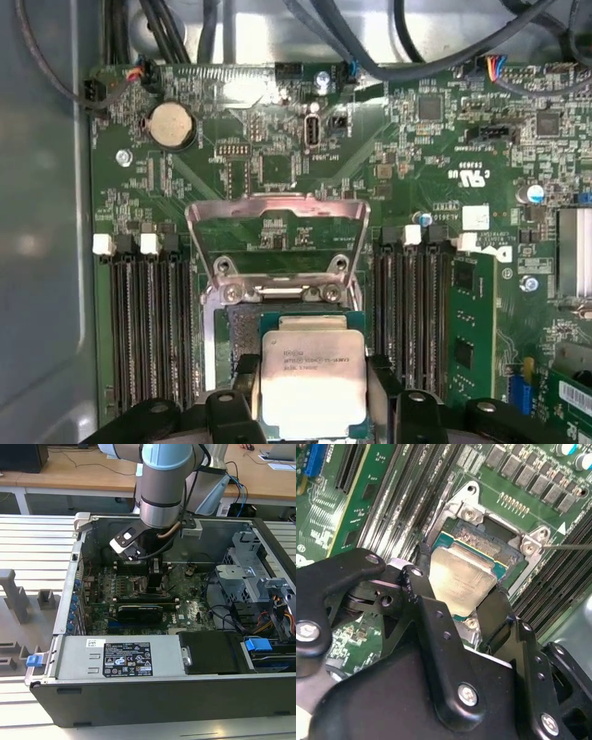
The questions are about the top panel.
Operator: So how far away from us is the cpu cover @ (277, 211) in this picture? (in centimeters) Answer in a sentence.
Robot: That's 17.6cm.
Operator: I want to know how far pixel (318, 125) is from the camera. (in centimeters) Answer in a sentence.
Robot: It's 16.1cm away.
Operator: Estimate how far from the lens pixel (26, 21) is. (in centimeters) Tell me briefly.
Robot: Roughly 13.0cm from the viewpoint.
